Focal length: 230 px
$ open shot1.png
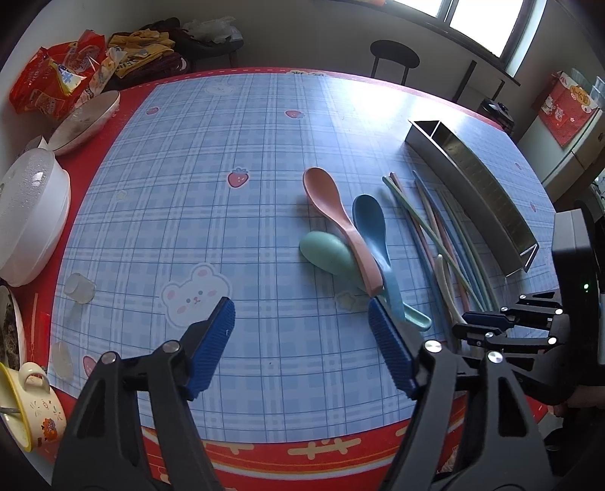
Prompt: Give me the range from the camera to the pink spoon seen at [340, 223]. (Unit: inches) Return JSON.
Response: {"value_in": 9.3}

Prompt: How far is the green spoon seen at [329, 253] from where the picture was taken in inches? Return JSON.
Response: {"value_in": 8.7}

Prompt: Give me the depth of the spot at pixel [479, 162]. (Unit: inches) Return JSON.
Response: {"value_in": 12.0}

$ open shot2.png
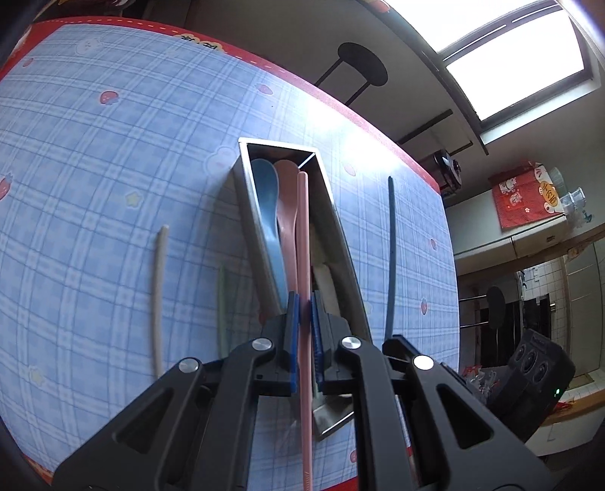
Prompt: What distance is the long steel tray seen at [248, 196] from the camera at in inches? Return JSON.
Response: {"value_in": 7.3}

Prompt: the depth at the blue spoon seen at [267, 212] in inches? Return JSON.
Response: {"value_in": 8.5}

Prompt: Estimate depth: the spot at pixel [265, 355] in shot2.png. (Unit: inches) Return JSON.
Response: {"value_in": 2.9}

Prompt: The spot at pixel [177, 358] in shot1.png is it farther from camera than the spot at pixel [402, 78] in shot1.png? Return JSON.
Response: {"value": false}

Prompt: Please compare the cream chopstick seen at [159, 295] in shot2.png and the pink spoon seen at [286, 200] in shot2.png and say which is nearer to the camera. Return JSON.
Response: {"value": "cream chopstick"}

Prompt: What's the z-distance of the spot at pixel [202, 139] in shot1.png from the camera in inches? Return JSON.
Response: {"value_in": 11.6}

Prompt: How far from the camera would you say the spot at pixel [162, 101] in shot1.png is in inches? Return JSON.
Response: {"value_in": 13.4}

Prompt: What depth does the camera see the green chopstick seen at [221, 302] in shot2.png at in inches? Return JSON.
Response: {"value_in": 7.3}

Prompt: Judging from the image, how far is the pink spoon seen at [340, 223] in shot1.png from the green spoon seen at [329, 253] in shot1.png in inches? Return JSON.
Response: {"value_in": 1.4}

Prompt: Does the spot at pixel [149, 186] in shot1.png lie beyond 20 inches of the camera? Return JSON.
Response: {"value": false}

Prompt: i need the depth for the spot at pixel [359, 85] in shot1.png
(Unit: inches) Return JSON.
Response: {"value_in": 17.4}

